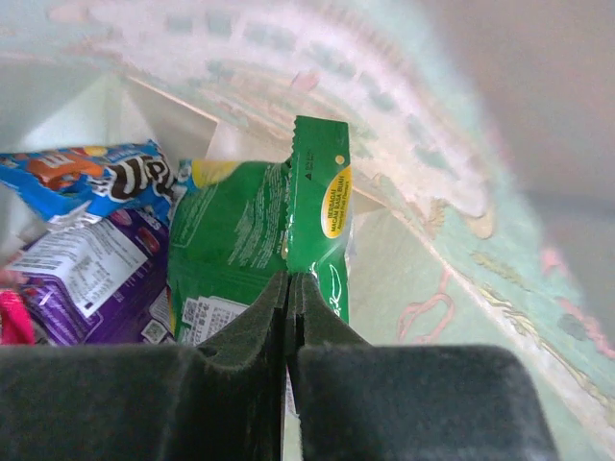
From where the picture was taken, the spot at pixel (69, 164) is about 207 mm away.
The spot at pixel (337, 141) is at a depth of 170 mm.
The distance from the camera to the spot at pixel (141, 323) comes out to 243 mm.
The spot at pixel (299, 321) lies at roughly 94 mm from the camera.
